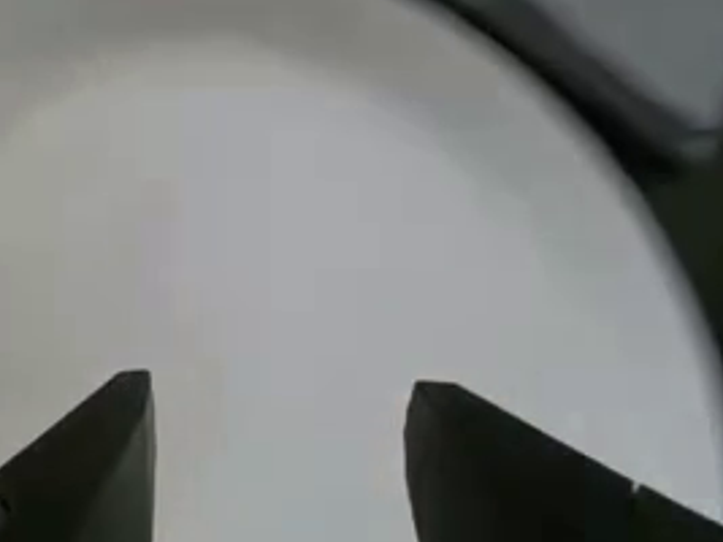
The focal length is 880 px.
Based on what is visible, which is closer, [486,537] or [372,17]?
[486,537]

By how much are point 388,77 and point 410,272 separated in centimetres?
6.2

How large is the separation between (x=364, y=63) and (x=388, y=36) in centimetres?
1.1

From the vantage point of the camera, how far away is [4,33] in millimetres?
216

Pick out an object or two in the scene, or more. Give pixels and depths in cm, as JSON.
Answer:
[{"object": "plate", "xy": [223, 169], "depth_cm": 25.0}]

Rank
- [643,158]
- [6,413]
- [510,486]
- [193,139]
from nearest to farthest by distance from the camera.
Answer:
1. [510,486]
2. [6,413]
3. [193,139]
4. [643,158]

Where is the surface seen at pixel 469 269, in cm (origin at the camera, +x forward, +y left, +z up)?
(27.8, -3.1, 0.1)

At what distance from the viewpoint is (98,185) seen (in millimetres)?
229

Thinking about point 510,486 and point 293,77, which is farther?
point 293,77

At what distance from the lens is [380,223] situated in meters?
0.27

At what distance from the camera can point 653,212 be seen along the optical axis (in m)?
0.33

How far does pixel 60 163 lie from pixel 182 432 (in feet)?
0.26

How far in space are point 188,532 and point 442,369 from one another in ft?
0.29

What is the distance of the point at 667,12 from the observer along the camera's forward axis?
34.1 cm

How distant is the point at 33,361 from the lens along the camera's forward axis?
20.6cm

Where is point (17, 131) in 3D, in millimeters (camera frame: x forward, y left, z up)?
(219, 90, 37)

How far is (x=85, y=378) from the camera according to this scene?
21.1 cm

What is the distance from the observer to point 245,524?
0.22 meters
